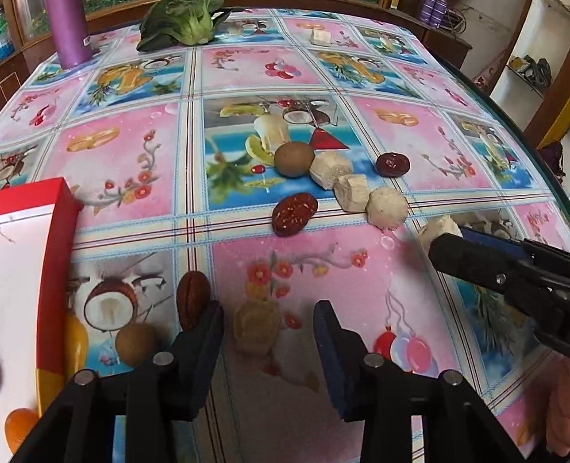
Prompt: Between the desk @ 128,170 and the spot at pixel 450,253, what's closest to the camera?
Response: the spot at pixel 450,253

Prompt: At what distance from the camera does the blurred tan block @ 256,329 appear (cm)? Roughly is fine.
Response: 11 cm

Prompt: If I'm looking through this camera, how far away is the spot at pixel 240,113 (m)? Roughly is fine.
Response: 0.21 m

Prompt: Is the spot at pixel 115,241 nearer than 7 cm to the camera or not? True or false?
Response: false

